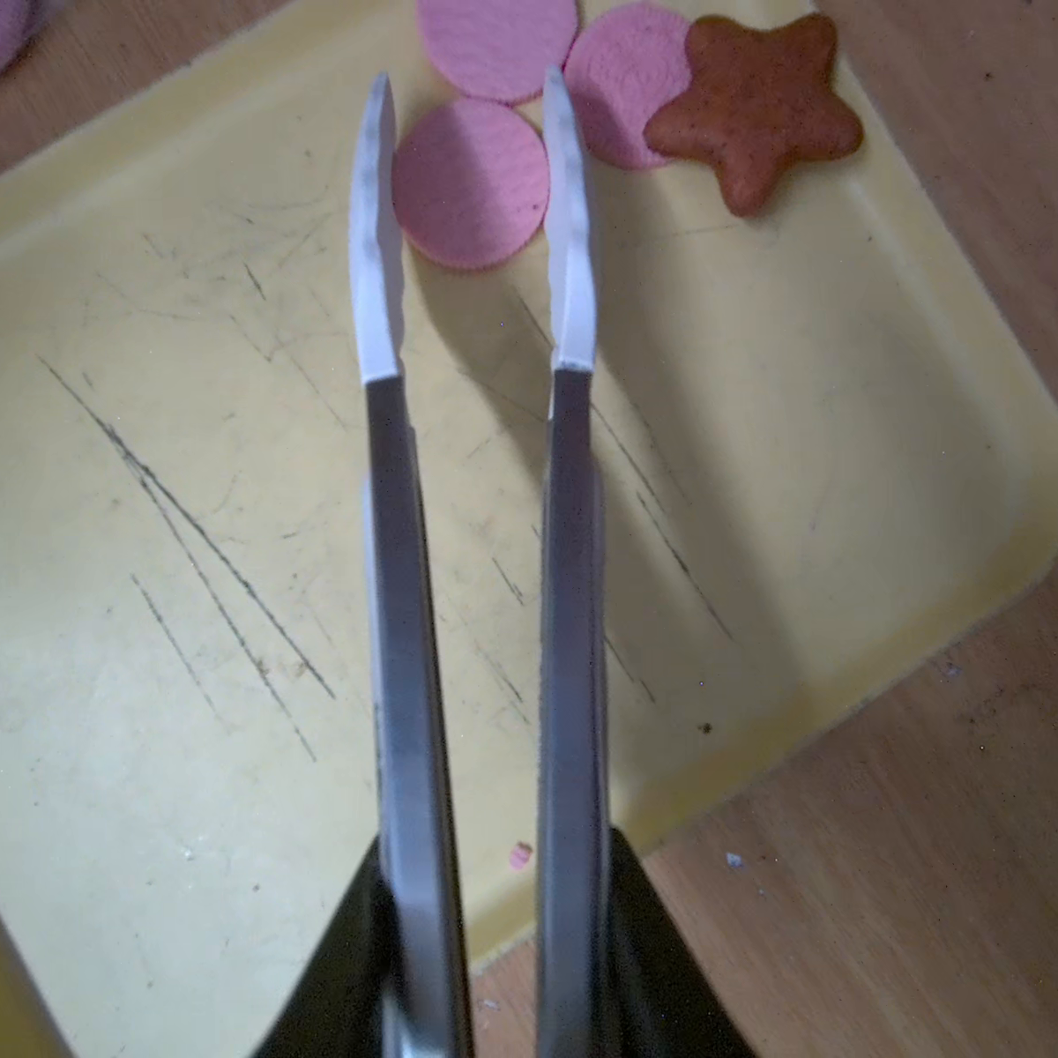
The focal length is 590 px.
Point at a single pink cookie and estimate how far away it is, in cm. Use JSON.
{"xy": [472, 187], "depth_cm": 16.1}
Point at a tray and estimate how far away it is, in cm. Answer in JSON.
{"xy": [86, 643], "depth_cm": 15.5}
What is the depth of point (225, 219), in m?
0.161
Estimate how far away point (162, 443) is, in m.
0.158
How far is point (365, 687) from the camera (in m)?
0.156
